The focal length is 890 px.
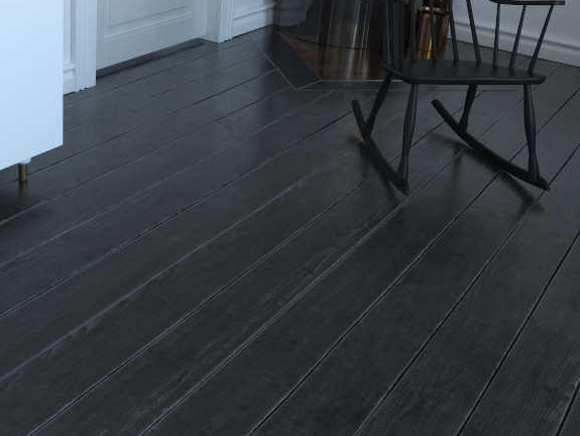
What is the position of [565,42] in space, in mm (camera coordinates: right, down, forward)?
(1432, -910, 4579)

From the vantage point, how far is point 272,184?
2923mm

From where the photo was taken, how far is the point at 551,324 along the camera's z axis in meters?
2.32

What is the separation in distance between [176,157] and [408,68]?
85 cm

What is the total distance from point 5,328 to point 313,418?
0.74 m

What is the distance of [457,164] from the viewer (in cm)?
323

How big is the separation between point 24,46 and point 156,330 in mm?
929

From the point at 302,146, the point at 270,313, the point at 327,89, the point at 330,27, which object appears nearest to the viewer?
the point at 270,313

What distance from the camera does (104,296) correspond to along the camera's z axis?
2.23m

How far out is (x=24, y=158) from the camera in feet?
8.58

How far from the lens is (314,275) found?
2426mm

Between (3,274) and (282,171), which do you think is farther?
(282,171)

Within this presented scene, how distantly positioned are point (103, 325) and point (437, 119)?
6.45ft

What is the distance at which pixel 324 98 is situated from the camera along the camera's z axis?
12.3 ft

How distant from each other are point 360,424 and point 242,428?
248mm

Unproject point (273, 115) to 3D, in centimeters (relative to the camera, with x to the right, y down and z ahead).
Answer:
(-6, -41, 350)

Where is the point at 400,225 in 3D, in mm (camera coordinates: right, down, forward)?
(340, 21, 2745)

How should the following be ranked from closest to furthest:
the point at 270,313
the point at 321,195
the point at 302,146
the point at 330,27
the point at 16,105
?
the point at 270,313 < the point at 16,105 < the point at 321,195 < the point at 302,146 < the point at 330,27

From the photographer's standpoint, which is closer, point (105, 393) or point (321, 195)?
point (105, 393)

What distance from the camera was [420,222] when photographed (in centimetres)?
277

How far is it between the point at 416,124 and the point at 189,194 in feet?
3.85

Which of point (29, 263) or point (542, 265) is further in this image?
point (542, 265)

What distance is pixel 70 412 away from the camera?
6.04ft
